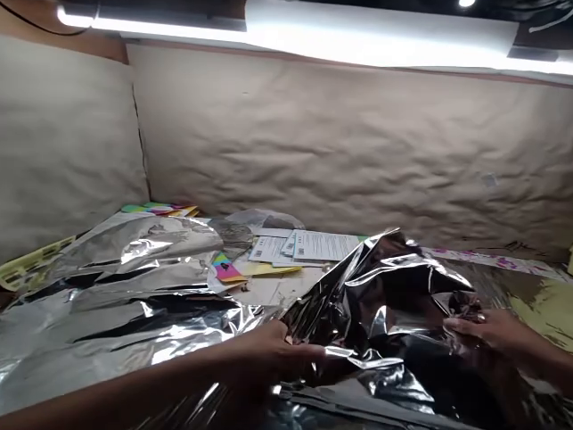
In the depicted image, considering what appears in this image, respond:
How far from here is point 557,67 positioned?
30.9 centimetres

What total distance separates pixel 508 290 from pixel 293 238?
0.517m

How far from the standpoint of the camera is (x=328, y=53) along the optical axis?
0.382 m

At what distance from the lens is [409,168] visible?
2.037 ft

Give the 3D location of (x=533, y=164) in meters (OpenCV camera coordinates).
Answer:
(0.574, -0.155, 0.553)

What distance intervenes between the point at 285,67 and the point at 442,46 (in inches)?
12.76

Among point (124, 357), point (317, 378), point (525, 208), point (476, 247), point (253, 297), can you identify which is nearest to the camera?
point (317, 378)

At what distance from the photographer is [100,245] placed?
676 mm

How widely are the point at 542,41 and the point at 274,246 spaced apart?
0.673 meters

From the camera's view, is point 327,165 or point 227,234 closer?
point 327,165

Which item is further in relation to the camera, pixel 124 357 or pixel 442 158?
pixel 442 158

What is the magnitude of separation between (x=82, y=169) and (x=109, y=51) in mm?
301

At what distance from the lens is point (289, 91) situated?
57.5 cm

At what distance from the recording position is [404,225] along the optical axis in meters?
0.707

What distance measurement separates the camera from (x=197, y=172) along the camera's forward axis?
2.509 feet

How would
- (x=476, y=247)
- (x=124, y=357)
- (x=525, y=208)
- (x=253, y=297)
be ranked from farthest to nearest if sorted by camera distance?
(x=476, y=247) → (x=525, y=208) → (x=253, y=297) → (x=124, y=357)

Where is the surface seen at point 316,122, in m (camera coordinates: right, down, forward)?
(0.067, -0.271, 0.598)

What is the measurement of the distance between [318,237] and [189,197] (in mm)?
383

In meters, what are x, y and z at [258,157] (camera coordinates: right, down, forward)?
(-0.065, -0.185, 0.693)

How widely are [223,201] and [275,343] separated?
21.32 inches

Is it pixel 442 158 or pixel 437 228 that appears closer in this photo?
pixel 442 158

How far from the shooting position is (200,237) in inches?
26.96

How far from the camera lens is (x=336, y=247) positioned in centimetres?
68.6
